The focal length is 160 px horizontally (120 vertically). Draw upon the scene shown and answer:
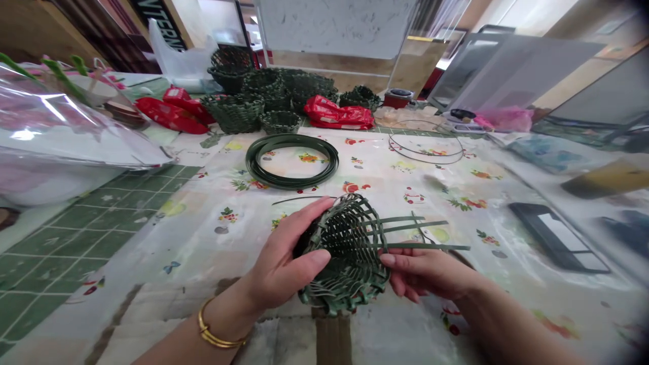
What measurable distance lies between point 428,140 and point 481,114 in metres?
0.412

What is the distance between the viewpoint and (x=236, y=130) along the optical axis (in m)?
0.491

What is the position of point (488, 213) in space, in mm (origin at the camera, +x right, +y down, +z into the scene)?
(365, 88, 359)

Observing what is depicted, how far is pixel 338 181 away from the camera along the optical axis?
390mm

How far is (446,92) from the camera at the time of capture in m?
1.701

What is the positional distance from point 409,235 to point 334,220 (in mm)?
156

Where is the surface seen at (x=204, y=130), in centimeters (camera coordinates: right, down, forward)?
(-38.4, -22.3, 49.5)

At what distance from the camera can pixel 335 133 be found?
1.847 feet

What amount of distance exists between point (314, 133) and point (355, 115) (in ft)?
0.583

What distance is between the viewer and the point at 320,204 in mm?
177

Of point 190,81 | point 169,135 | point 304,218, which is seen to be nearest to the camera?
point 304,218

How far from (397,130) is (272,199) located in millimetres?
582

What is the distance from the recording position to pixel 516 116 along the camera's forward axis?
640mm

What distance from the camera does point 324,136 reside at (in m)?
0.538

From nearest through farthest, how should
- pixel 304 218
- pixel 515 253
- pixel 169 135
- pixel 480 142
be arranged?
pixel 304 218, pixel 515 253, pixel 169 135, pixel 480 142

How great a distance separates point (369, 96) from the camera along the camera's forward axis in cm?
64.7

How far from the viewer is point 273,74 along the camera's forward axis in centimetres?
58.0

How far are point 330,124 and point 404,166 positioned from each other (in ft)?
1.057

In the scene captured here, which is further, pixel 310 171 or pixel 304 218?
pixel 310 171

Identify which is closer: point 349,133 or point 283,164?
point 283,164

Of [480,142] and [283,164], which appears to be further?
[480,142]

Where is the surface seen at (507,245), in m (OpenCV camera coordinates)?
(0.351, 0.159, 0.309)

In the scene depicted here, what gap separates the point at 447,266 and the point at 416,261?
32mm
